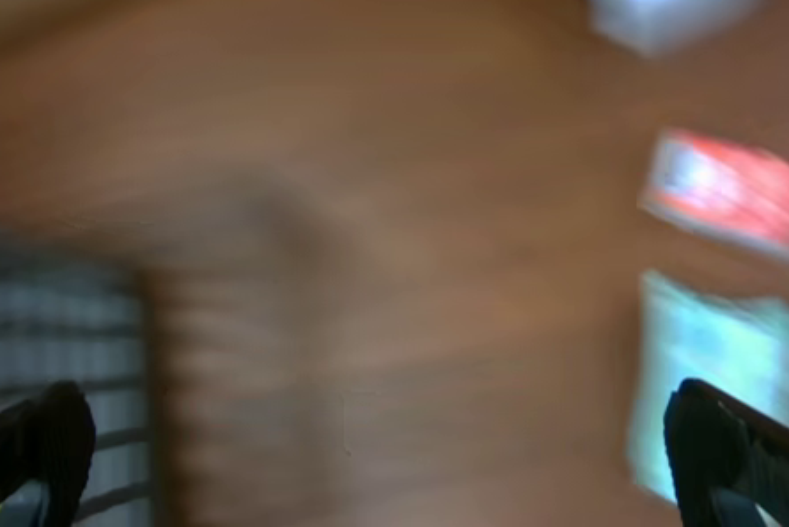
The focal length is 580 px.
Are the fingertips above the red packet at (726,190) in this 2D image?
no
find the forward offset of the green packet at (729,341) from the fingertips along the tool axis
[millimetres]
196
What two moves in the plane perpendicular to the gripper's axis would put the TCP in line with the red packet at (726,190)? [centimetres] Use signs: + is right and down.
[21.2, 7.3]
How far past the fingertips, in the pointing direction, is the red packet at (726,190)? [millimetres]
253
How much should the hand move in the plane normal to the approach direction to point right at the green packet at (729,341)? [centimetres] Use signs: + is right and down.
[20.3, 14.4]
